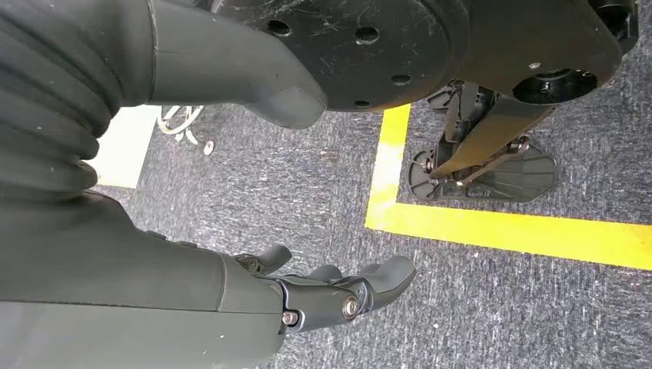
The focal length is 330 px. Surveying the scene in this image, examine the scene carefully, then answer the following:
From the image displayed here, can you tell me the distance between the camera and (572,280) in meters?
0.516

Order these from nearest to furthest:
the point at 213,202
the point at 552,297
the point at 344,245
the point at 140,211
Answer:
the point at 552,297, the point at 344,245, the point at 213,202, the point at 140,211

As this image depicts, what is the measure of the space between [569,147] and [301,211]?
57.7 cm

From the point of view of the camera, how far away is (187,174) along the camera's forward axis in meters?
1.199

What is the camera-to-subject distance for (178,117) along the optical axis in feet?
4.024

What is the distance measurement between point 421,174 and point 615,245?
1.082ft

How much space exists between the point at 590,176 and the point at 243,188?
0.830 m

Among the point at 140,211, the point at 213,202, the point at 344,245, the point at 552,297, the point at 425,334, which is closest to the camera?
the point at 552,297

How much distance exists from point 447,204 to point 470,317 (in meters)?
0.212

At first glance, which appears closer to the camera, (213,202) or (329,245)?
(329,245)

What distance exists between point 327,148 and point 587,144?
1.742 ft

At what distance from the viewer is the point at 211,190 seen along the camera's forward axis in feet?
3.600

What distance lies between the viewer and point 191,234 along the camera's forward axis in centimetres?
111.1

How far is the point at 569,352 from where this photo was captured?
50.0 centimetres

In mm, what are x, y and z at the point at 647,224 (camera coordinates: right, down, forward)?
(480, 52, 488)

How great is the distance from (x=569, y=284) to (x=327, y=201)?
1.635 feet

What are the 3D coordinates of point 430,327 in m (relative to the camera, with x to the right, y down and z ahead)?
(0.198, 0.260, 0.619)

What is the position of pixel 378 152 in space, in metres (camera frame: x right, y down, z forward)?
(0.126, -0.085, 0.771)

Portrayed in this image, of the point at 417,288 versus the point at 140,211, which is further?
the point at 140,211

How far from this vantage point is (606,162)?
531 mm

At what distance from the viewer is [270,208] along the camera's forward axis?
926 millimetres

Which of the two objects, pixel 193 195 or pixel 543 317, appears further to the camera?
pixel 193 195

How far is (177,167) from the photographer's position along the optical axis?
4.082 feet
